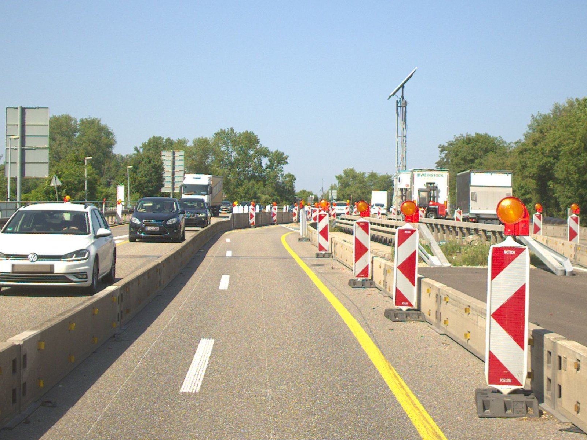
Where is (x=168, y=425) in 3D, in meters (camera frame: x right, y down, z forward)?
(-0.85, 1.38, 8.51)

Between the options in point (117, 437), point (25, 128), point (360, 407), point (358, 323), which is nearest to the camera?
point (117, 437)

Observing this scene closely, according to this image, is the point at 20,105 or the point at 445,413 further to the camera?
the point at 20,105

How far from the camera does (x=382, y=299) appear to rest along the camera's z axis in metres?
19.5

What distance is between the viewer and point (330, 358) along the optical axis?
12159 millimetres

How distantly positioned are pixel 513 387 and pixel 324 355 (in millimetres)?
3424

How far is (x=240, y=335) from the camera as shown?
14201mm

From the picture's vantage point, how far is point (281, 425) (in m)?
8.54

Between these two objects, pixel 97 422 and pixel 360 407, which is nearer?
pixel 97 422

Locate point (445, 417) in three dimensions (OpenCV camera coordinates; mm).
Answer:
(1066, 1378, 8823)

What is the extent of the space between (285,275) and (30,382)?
656 inches

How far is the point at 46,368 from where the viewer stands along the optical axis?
9.31m

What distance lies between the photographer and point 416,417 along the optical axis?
29.0ft

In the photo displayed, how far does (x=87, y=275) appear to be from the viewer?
20366 millimetres

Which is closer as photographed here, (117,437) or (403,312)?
(117,437)

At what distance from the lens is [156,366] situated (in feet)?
37.7

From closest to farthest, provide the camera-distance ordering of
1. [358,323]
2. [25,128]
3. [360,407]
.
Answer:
[360,407], [358,323], [25,128]

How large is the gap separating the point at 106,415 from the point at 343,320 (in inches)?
298

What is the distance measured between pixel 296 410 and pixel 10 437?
213 cm

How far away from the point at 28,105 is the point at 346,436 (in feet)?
210

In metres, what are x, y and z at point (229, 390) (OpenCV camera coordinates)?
(-0.52, 1.37, 10.16)

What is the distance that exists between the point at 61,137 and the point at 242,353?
59.2 metres

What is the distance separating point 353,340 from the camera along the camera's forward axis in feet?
44.9
